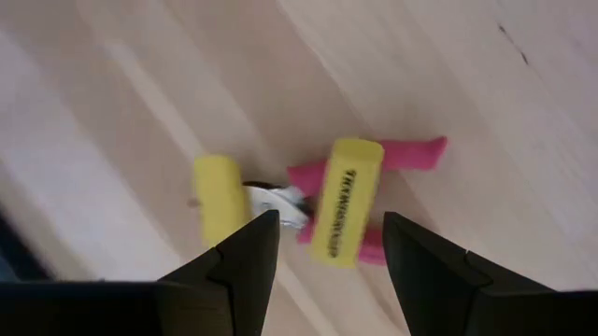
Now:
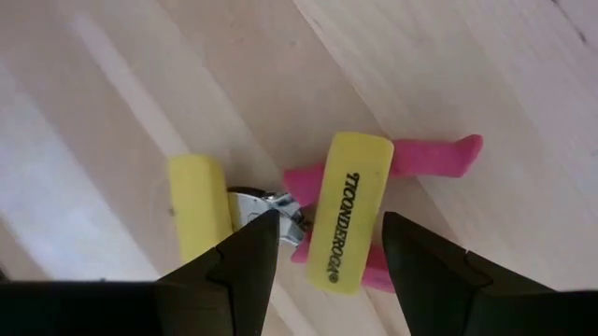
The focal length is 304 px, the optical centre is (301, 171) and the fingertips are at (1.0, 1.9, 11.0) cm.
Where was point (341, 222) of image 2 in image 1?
[340, 208]
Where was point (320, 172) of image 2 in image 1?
[320, 168]
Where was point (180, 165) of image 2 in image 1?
[203, 165]
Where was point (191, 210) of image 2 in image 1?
[213, 202]
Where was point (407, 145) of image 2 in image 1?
[389, 144]
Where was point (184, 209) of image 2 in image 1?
[207, 201]
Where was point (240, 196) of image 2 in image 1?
[253, 189]
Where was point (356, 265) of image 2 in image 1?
[352, 244]
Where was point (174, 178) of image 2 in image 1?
[198, 176]
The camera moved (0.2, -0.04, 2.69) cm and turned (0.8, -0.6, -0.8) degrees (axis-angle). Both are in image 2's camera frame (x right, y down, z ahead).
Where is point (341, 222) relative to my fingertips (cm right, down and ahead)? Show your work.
Same point in image 1: (340, 208)
Lens distortion: small
Corrected for the turn = (340, 208) rotated by (-0.8, 0.6, 0.8) degrees = (343, 213)
Shift in y = 213 - 222 = -9 px, too small to triangulate
Estimated depth ~ 11.1 cm
Right of the camera = (x - centre x) * depth / focal length = (341 - 301) * 11.1 / 304 = 1.5 cm
Down from the camera = (y - centre y) * depth / focal length = (222 - 171) * 11.1 / 304 = 1.9 cm
From the fingertips = (right, down, depth) - fingertips = (1.5, 1.9, 11.1) - (1.0, 1.9, 11.0) = (0.5, 0.0, 0.1) cm
Between the fingers? yes
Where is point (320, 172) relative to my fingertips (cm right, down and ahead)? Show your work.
Same point in image 1: (320, 168)
Lens distortion: small
Corrected for the turn = (320, 168) rotated by (-0.8, 0.6, 0.8) degrees = (323, 173)
Shift in x = 323 - 320 = 3 px, too small to triangulate
Estimated depth ~ 12.4 cm
Right of the camera = (x - centre x) * depth / focal length = (320 - 301) * 12.4 / 304 = 0.8 cm
Down from the camera = (y - centre y) * depth / focal length = (172 - 171) * 12.4 / 304 = 0.0 cm
From the fingertips = (right, down, depth) - fingertips = (0.8, 0.0, 12.4) - (1.0, 1.9, 11.0) = (-0.2, -1.9, 1.4) cm
Between the fingers? no
